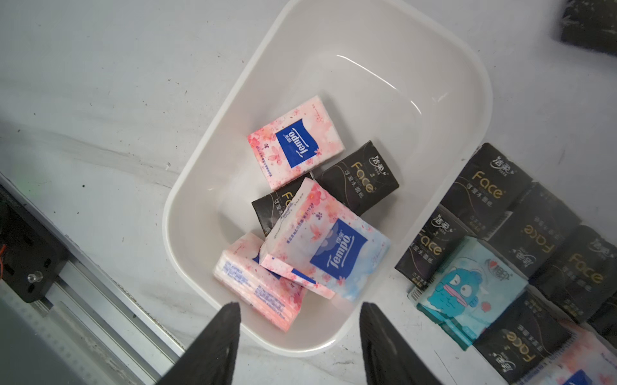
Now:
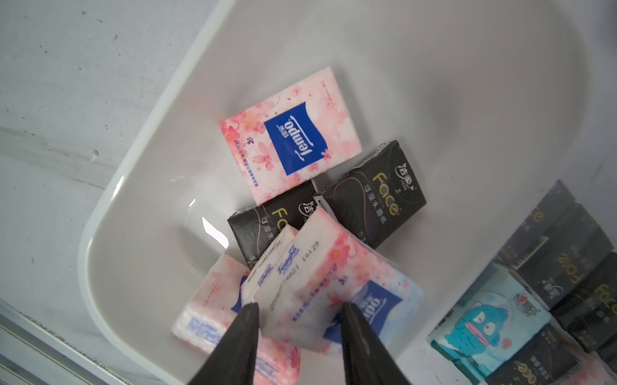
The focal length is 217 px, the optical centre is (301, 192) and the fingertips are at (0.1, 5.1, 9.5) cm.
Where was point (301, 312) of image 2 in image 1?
[292, 237]
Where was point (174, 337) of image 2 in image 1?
[214, 278]
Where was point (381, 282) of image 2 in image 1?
[347, 221]
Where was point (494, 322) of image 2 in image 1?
[469, 285]
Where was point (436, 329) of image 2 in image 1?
[420, 293]
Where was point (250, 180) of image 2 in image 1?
[266, 172]
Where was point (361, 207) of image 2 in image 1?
[342, 185]
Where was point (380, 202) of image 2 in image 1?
[358, 182]
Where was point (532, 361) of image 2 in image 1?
[520, 330]
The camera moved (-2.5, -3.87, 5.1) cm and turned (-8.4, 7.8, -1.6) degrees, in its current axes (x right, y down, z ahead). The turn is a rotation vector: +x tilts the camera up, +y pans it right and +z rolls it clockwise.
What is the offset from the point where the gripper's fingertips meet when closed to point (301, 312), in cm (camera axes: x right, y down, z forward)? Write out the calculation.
Same point in image 1: (292, 237)
Lens distortion: small
Corrected for the turn = (292, 237) rotated by (8.4, -7.8, 1.6) degrees = (262, 204)
Disparity in y = 204 - 312 = -108 px
Pixels from centre = 204 - 192 = 12 px
Depth = (focal length * move down - pixels from centre * move ahead) / disparity = (217 * (-3.87) - 12 * 5.1) / (-108) = (-839.79 - 61.2) / (-108) = -900.99 / (-108) = 8.3 cm
Right of the camera ≈ 0.0 cm
Down from the camera ≈ 4.3 cm
From the fingertips = (right, down, depth) - fingertips = (0.0, 4.3, 8.3) - (0.1, 5.1, 9.5) = (-0.1, -0.8, -1.2) cm
Is that point where the fingertips would close? maybe
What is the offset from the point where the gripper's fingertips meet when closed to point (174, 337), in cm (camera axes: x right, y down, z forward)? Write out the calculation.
Same point in image 1: (214, 278)
Lens distortion: small
Corrected for the turn = (214, 278) rotated by (8.4, -7.8, 1.6) degrees = (181, 244)
Disparity in y = 244 - 337 = -93 px
Pixels from centre = 244 - 192 = 52 px
Depth = (focal length * move down - pixels from centre * move ahead) / disparity = (217 * (-3.87) - 52 * 5.1) / (-93) = (-839.79 - 265.2) / (-93) = -1104.99 / (-93) = 11.9 cm
Right of the camera ≈ -7.0 cm
Down from the camera ≈ 7.5 cm
From the fingertips = (right, down, depth) - fingertips = (-7.0, 7.5, 11.9) - (0.1, 5.1, 9.5) = (-7.1, 2.4, 2.4) cm
Is that point where the fingertips would close? no
